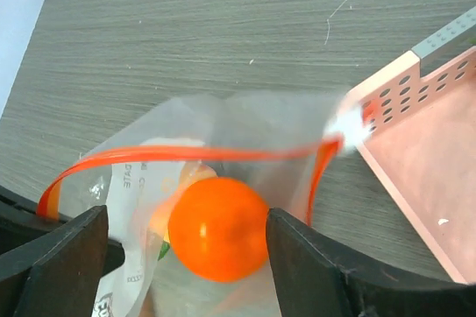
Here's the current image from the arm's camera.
Tell me whether the jaws would still fall short of the pink basket at [420, 151] once pushed 250 mm along their axis.
Answer:
No.
The pink basket at [420, 151] sideways from the fingers: how far?
Answer:
193 mm to the right.
